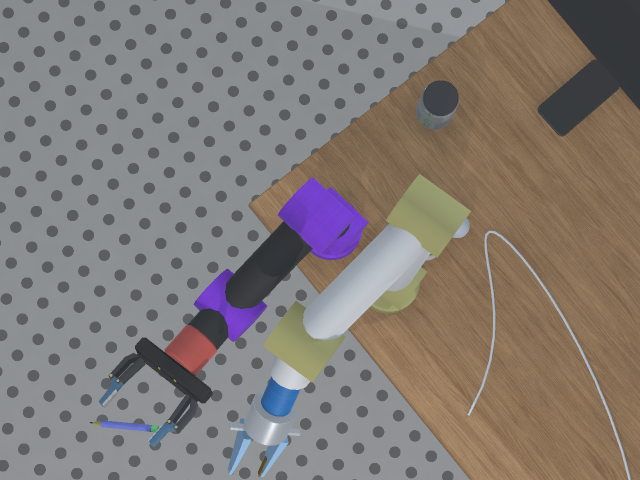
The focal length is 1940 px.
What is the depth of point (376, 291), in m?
2.736
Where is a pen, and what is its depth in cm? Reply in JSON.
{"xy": [126, 426], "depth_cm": 307.1}
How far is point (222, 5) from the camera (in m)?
4.395
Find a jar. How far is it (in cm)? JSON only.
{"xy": [437, 105], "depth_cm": 335.4}
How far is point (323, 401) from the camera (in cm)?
426.5
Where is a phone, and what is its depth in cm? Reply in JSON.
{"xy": [578, 97], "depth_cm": 348.1}
